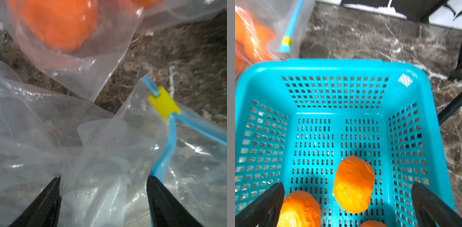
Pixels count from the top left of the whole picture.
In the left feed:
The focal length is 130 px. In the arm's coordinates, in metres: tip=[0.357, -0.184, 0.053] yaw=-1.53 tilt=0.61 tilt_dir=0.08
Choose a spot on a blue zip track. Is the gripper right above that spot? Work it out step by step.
Blue zip track: pixel (172, 141)
Spot straight below the gripper: (103, 168)
Gap right in the picture ≈ 0.068 m
Gap up in the picture ≈ 0.025 m
Picture right, in the arm's axes = (cos(yaw), sin(yaw)) = (cos(-1.53), sin(-1.53)) = (0.041, -0.999)
Picture up, in the arm's axes = (-sin(yaw), cos(yaw)) = (0.999, 0.041)
Move = gap right × picture right + gap up × picture up = 0.068 × (0.041, -0.999) + 0.025 × (0.999, 0.041) = (0.028, -0.067) m
New position = tip + move = (0.357, -0.184) + (0.028, -0.067) = (0.385, -0.251) m
Distance to move = √(0.028² + (-0.067)²) = 0.073 m
Lined up (within 0.02 m)? 0.073 ≥ 0.02, so no
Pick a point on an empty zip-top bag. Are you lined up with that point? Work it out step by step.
Empty zip-top bag: pixel (3, 127)
Spot straight below the gripper: (103, 168)
Gap right in the picture ≈ -0.111 m
Gap up in the picture ≈ 0.039 m
Picture right, in the arm's axes = (cos(yaw), sin(yaw)) = (cos(-1.53), sin(-1.53)) = (0.041, -0.999)
Picture up, in the arm's axes = (-sin(yaw), cos(yaw)) = (0.999, 0.041)
Move = gap right × picture right + gap up × picture up = -0.111 × (0.041, -0.999) + 0.039 × (0.999, 0.041) = (0.034, 0.112) m
New position = tip + move = (0.357, -0.184) + (0.034, 0.112) = (0.391, -0.072) m
Distance to move = √(0.034² + 0.112²) = 0.117 m
Lined up (within 0.02 m)? 0.117 ≥ 0.02, so no
